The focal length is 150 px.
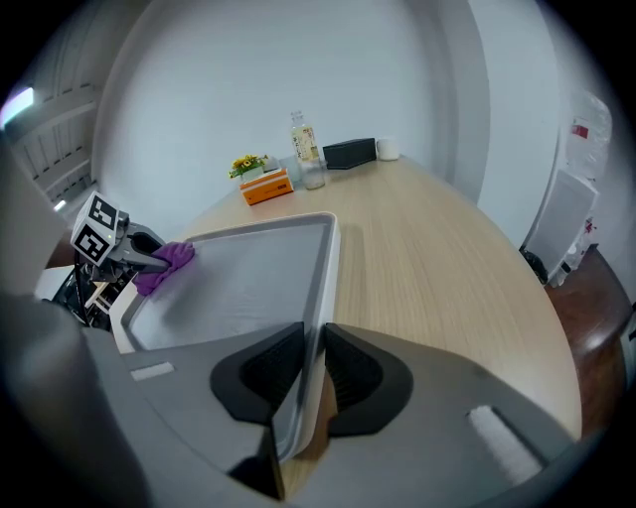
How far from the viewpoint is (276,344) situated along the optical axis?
0.076 m

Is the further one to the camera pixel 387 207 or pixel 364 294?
pixel 387 207

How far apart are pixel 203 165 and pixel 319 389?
1.326 metres

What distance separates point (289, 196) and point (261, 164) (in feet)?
1.731

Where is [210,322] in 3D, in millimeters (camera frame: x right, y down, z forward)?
(-118, 78, 135)

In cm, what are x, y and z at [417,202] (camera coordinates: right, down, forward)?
(18.7, -9.2, 24.3)

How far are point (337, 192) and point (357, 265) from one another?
250 mm

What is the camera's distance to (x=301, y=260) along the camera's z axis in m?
0.178

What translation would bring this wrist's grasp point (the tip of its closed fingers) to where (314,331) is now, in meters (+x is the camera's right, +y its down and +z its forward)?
(0.004, 0.007, -0.003)

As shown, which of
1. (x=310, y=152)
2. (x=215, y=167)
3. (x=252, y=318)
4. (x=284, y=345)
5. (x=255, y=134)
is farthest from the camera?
(x=215, y=167)

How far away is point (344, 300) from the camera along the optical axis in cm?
14.0

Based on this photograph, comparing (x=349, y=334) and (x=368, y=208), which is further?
(x=368, y=208)

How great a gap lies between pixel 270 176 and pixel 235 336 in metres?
0.424

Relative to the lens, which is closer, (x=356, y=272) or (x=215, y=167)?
(x=356, y=272)

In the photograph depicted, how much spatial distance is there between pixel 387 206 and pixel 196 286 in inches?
13.28

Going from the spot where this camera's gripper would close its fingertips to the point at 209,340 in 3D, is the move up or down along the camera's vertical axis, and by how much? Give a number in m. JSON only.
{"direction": "down", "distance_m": 0.041}

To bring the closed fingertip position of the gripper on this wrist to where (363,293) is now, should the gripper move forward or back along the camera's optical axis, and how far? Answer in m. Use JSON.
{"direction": "forward", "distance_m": 0.034}

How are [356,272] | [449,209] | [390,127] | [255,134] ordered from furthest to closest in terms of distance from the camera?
[255,134]
[390,127]
[449,209]
[356,272]

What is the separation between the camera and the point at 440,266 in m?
0.137

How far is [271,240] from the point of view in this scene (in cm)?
22.2

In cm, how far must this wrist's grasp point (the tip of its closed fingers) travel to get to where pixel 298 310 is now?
2.8

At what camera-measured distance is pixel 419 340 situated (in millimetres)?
94

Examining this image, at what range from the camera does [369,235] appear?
20.5 cm

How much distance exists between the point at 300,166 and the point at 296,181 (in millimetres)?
155

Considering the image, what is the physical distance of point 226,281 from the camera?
169mm

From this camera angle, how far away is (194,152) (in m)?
0.764

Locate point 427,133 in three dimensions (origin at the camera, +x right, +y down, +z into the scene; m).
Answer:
(0.543, -0.587, 0.525)
